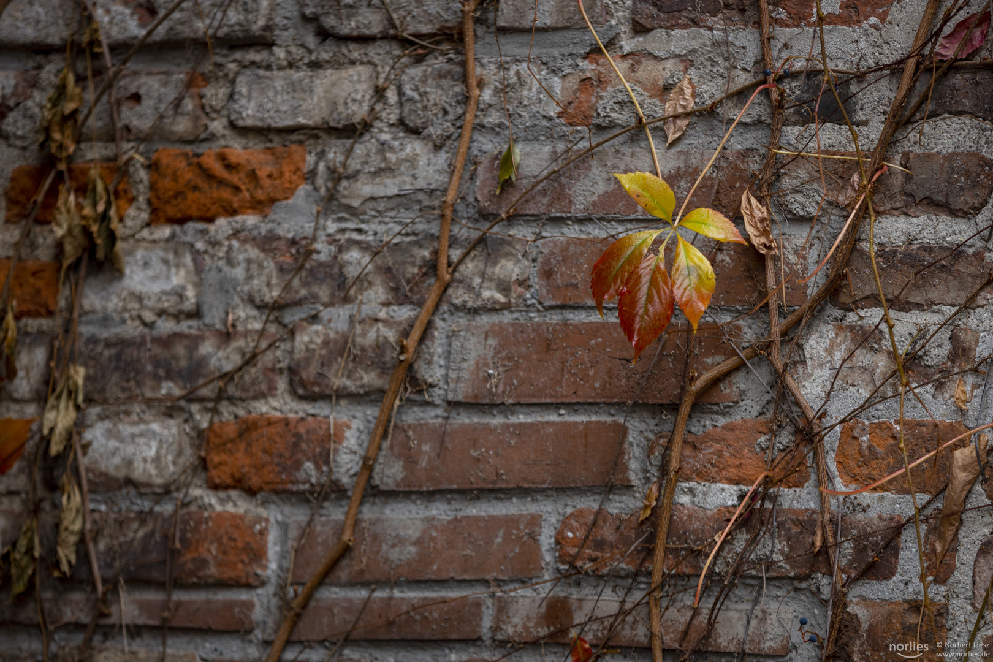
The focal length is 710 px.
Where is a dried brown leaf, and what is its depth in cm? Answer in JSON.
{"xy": [957, 493], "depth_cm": 56.0}
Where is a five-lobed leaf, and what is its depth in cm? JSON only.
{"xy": [645, 303], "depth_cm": 53.4}
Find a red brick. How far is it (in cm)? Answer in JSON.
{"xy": [713, 523], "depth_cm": 57.7}
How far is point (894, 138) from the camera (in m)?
0.59
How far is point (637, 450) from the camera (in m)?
0.58
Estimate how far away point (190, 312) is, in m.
0.62
